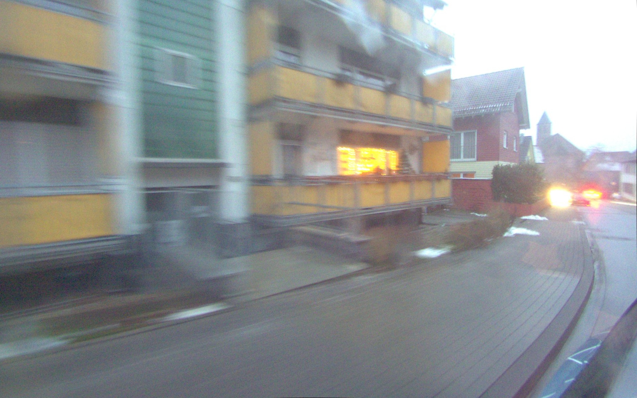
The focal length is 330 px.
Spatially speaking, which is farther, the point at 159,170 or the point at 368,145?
the point at 368,145

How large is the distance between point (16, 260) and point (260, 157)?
17.2 feet

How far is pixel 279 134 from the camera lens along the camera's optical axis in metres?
10.0

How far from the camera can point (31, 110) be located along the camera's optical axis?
6264 mm

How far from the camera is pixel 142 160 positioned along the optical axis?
7.64 meters

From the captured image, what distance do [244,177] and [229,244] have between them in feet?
5.96

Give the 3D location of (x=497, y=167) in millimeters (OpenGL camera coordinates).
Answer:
(10593, 1522, -19053)

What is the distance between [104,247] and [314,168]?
6.51 meters

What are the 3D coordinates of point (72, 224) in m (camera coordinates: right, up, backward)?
(-4.06, -0.46, -5.53)

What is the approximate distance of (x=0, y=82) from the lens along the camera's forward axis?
5.55 m

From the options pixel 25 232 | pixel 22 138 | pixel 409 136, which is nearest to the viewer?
pixel 25 232

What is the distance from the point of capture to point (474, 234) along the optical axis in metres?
8.65

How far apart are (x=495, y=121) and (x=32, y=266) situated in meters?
23.5

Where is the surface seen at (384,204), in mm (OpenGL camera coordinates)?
(2367, -309, -11128)

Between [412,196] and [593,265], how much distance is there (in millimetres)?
5876

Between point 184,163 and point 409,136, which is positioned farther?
point 409,136

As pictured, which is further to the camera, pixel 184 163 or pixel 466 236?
pixel 466 236

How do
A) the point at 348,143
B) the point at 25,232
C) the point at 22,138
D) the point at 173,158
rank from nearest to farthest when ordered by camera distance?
1. the point at 25,232
2. the point at 22,138
3. the point at 173,158
4. the point at 348,143

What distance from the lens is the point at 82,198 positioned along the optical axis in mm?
5601

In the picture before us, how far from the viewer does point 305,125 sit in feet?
34.7

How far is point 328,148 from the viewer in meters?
11.3

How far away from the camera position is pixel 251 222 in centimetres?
936

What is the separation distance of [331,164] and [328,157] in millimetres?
291
